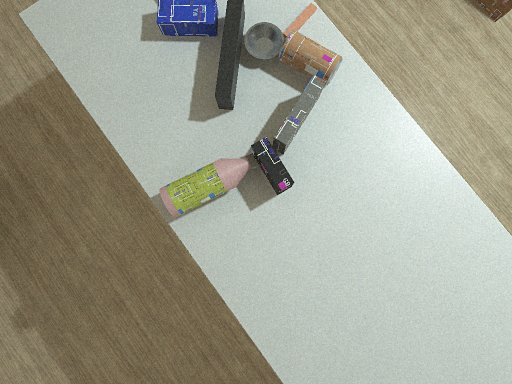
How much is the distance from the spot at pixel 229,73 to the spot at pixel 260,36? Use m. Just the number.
0.145
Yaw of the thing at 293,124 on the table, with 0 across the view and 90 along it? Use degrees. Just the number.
58
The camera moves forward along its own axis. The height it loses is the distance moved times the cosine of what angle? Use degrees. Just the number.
7
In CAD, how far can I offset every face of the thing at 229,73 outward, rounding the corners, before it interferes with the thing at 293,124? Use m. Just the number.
0.116
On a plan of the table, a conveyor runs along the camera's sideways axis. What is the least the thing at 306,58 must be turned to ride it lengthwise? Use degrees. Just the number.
32
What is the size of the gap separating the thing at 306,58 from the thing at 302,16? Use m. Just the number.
0.009
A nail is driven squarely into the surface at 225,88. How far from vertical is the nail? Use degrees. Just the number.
1
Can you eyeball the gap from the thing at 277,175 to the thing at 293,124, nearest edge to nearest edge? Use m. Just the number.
0.009
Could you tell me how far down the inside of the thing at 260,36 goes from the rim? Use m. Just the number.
0.022
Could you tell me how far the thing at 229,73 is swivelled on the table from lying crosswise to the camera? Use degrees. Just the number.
84
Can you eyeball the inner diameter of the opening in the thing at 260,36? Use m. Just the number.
0.076
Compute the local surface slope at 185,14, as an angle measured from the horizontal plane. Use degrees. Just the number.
0
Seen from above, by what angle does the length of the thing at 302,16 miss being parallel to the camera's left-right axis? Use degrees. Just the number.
49
